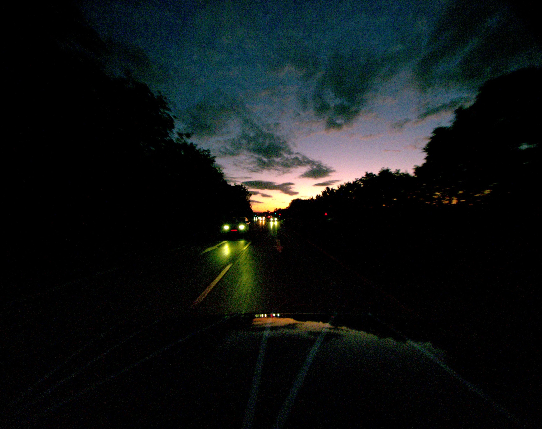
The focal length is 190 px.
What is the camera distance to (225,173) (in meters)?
37.8

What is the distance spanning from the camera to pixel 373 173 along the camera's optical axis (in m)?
34.2

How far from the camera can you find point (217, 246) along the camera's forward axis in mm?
11122

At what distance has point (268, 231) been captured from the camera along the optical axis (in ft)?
68.6

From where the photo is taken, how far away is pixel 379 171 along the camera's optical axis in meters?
31.9

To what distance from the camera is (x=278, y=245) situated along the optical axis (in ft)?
36.4

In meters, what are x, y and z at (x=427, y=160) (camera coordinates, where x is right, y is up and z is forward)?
(16.94, 6.06, 20.75)

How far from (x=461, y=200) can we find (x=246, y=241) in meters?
21.4

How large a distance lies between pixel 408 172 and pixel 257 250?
2417cm

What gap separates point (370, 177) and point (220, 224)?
3019 centimetres

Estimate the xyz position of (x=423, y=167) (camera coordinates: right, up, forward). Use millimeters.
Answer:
(15896, 5144, 19921)

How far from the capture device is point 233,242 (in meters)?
12.8

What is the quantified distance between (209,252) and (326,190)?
5516 cm

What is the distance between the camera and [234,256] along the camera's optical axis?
835cm

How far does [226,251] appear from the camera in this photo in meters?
9.56

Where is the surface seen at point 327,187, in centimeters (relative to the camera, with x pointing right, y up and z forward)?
(1747, 908, 5967)
